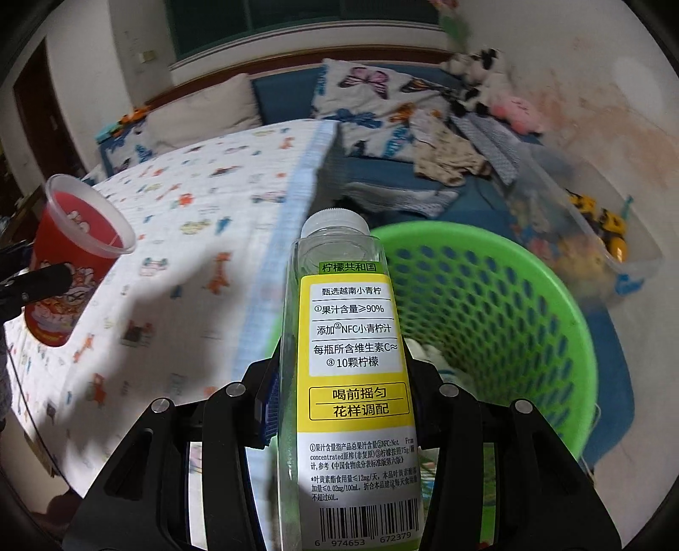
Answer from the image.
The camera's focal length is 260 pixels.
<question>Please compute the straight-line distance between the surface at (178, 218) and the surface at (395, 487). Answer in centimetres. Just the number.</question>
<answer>36.9</answer>
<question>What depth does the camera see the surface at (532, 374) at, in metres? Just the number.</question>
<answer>0.206</answer>
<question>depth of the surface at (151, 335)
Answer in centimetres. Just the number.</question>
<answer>19.4</answer>
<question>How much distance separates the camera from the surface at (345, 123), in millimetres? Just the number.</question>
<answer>943</answer>
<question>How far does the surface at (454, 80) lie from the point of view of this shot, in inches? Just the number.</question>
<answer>35.3</answer>
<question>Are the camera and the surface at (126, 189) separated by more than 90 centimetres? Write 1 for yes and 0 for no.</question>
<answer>0</answer>
